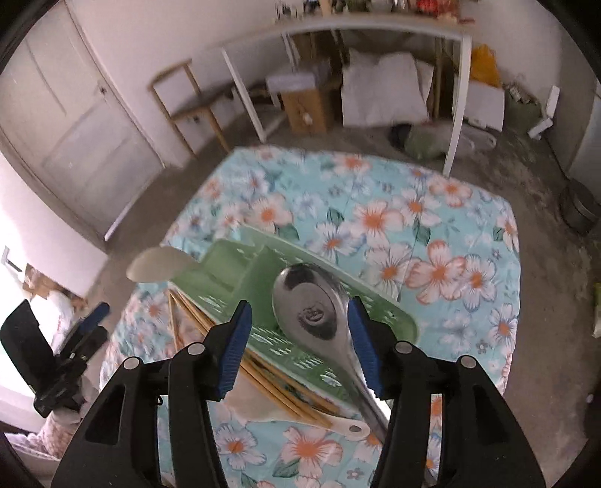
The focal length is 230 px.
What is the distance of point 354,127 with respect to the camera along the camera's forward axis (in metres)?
1.229

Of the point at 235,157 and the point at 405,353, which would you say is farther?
the point at 235,157

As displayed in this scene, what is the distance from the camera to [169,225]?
1.180 m

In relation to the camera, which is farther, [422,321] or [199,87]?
[199,87]

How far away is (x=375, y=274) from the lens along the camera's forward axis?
0.250 meters

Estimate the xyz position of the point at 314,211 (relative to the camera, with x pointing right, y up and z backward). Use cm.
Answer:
(2.3, 5.0, -30.9)

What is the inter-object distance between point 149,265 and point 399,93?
1398 mm

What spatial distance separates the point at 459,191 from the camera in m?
0.267

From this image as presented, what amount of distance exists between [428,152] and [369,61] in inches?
25.12

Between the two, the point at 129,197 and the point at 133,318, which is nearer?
the point at 133,318

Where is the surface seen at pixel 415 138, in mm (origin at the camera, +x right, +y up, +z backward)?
(570, 535, -925)

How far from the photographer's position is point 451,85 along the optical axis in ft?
3.082

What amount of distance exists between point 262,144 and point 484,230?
4.453 ft

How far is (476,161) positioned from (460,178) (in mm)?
210

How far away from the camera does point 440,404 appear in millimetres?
161

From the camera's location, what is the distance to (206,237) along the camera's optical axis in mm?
335

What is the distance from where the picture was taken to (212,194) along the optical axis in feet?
1.315

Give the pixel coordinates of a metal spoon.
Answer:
(312, 311)
